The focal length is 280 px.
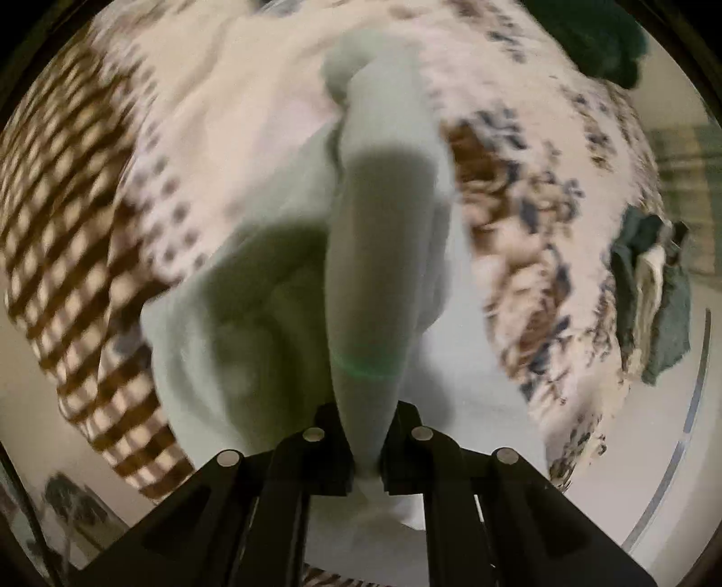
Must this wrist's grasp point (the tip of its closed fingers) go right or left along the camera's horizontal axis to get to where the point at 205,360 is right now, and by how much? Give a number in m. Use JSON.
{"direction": "left", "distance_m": 0.080}

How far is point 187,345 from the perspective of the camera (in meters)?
0.120

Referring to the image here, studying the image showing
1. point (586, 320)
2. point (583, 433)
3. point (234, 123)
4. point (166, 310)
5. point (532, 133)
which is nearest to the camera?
point (166, 310)

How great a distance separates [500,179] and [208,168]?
0.248 metres

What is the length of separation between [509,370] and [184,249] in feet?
1.011

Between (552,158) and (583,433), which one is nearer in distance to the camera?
(552,158)

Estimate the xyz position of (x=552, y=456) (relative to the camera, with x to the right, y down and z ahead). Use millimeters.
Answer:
(345, 280, 371)

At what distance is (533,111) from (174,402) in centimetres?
45.3

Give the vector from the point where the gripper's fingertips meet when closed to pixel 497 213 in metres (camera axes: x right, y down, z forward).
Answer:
(0.124, -0.121, 0.099)

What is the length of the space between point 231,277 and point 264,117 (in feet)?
0.376

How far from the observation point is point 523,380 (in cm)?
27.9

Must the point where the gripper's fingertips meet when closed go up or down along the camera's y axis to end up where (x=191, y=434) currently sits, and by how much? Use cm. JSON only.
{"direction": "down", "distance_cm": 3.5}

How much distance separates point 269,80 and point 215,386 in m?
0.203

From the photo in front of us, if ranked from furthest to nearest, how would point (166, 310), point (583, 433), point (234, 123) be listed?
point (583, 433)
point (234, 123)
point (166, 310)

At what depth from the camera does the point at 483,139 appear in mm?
214

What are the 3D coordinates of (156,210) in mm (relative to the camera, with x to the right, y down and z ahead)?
(-127, -57, 124)

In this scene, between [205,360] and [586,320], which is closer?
[205,360]

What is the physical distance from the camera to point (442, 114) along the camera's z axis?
0.639ft

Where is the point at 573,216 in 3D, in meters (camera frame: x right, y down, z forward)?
(0.285, -0.123, 0.286)

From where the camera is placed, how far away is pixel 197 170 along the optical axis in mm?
132

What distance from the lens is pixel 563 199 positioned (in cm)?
27.4

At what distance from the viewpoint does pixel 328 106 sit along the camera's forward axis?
16.0cm

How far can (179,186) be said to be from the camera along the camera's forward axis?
128 millimetres

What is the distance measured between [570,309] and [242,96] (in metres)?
0.426

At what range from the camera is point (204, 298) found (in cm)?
12.0

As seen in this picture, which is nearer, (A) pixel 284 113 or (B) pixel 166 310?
(B) pixel 166 310

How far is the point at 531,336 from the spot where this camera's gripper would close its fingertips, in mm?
235
